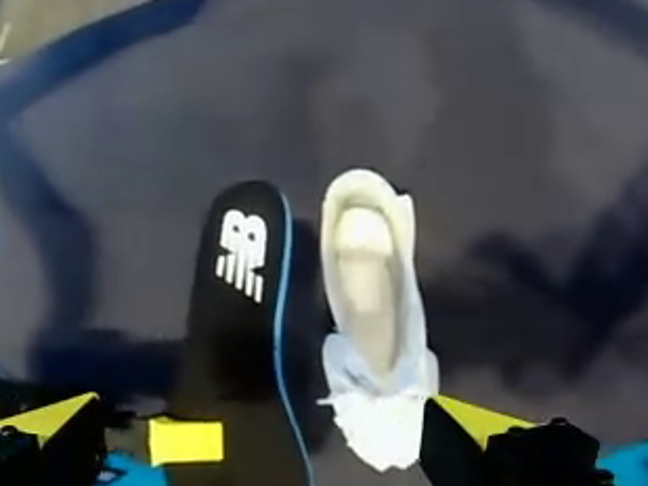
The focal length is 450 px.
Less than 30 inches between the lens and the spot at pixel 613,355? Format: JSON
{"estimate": true}
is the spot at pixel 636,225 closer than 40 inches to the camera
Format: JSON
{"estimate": true}
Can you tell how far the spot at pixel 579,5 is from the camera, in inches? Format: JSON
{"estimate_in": 17.1}
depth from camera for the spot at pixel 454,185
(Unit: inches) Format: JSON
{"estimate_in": 17.8}
